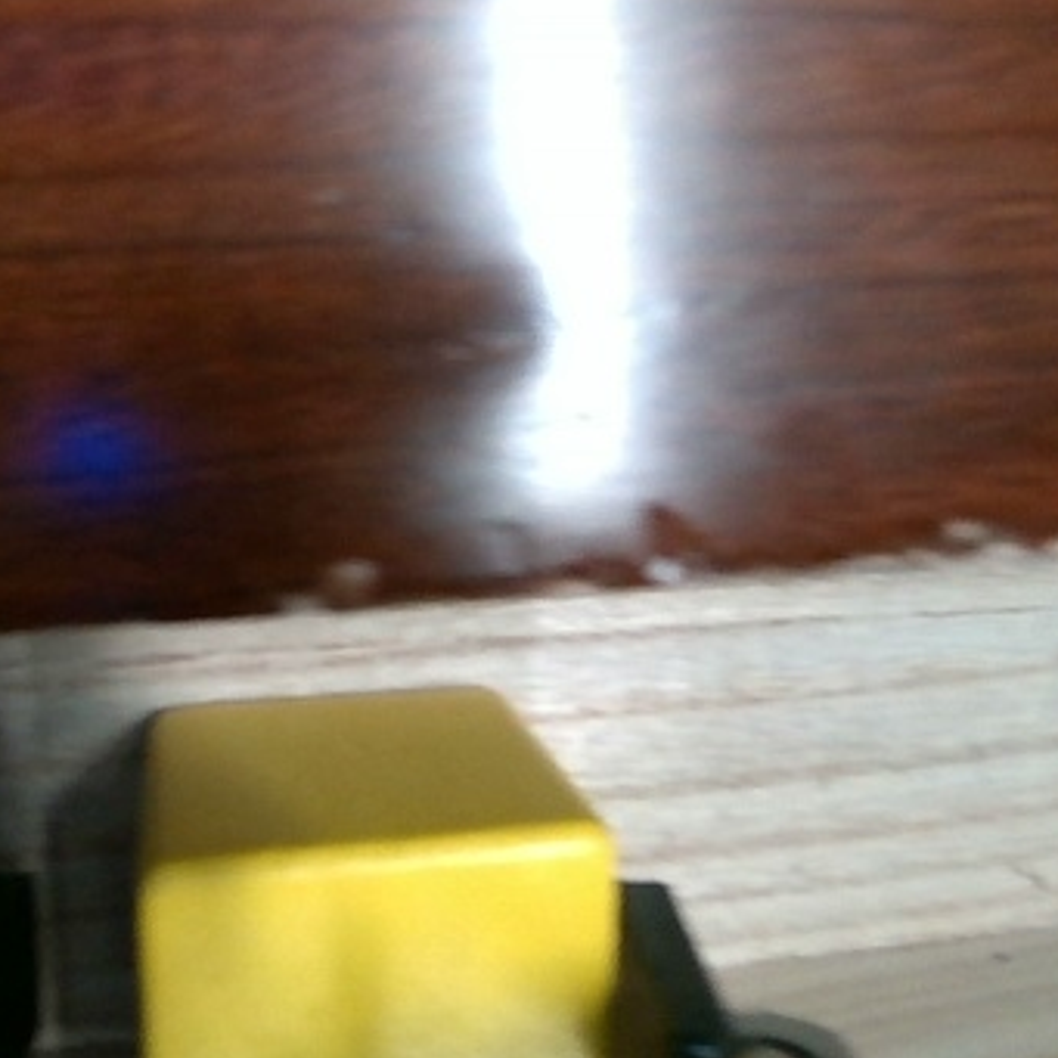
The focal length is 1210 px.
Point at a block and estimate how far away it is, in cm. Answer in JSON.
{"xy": [376, 876], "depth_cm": 12.3}
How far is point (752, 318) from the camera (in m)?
0.079
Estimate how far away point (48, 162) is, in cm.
7.0
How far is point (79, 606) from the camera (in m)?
0.074
